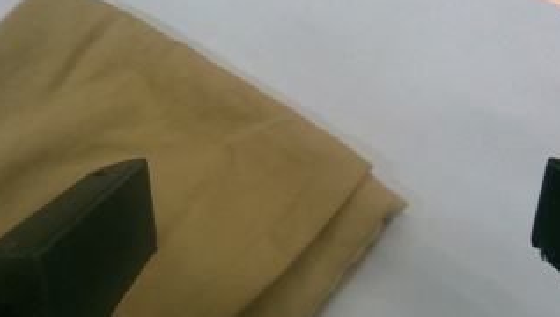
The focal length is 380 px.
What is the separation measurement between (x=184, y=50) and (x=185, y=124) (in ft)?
0.113

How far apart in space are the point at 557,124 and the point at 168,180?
166mm

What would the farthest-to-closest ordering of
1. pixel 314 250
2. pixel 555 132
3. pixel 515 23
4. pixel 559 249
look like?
pixel 515 23
pixel 555 132
pixel 314 250
pixel 559 249

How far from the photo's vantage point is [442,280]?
140 mm

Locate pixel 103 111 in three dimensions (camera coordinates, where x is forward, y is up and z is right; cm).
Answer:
(16.2, 1.9, -7.2)

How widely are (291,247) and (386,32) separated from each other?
0.391 feet

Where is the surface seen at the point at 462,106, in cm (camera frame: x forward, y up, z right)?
(16.6, 2.3, 8.2)

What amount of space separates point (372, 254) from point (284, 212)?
4.1cm

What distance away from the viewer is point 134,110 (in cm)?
16.6

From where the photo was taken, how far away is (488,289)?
0.451ft

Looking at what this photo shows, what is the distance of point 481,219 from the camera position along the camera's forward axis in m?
0.147

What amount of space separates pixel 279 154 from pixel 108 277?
84 millimetres

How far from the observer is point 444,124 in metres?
0.164

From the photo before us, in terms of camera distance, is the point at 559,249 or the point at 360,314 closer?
the point at 559,249

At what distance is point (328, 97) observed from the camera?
17.5cm

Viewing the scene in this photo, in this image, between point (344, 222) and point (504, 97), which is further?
point (504, 97)

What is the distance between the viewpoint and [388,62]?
17.9cm

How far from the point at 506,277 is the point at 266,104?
0.371 ft

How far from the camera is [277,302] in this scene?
5.12 inches

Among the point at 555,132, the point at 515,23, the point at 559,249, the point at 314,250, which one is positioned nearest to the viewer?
the point at 559,249

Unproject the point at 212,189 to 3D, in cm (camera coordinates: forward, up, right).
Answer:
(15.0, -1.2, -2.6)

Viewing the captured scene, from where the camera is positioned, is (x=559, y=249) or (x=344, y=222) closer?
(x=559, y=249)

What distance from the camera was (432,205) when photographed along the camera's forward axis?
0.496 feet
